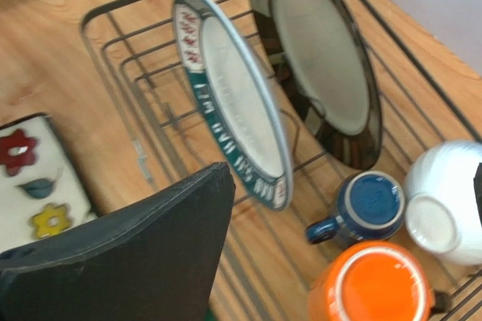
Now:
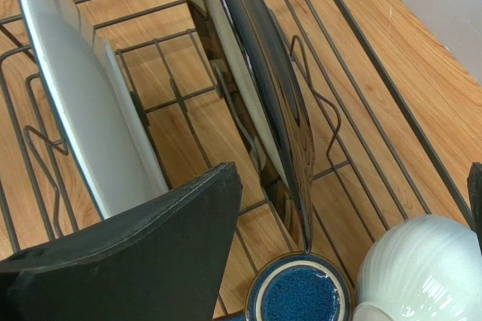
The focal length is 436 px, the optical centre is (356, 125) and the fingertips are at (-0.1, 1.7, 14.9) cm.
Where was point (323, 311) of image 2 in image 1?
[390, 201]
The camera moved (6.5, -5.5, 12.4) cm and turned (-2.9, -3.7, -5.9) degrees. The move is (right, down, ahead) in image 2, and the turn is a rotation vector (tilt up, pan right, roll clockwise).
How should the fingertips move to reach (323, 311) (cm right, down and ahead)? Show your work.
Same point in image 1: (390, 201)
Lens distortion: small
With the camera's turn undone = (390, 201) rotated by (2.9, 3.7, 5.9) degrees = (411, 183)
Shift in y = 183 - 311 = -128 px
Pixels from centre = 183 - 125 = 58 px
Depth = (focal length · move down - pixels from centre · move ahead) / shift = (436 · (-5.5) - 58 · 12.4) / (-128) = (-2398 - 719.2) / (-128) = -3117.2 / (-128) = 24.4 cm
Right of the camera = (x - centre x) · depth / focal length = (323 - 356) · 24.4 / 436 = -1.8 cm
Down from the camera = (y - centre y) · depth / focal length = (311 - 125) · 24.4 / 436 = 10.4 cm
Offset = (right, down, depth) - fingertips = (-1.8, 10.4, 24.4) - (-0.1, 1.7, 14.9) = (-1.7, 8.7, 9.5) cm
Is that point where the fingertips would close? no
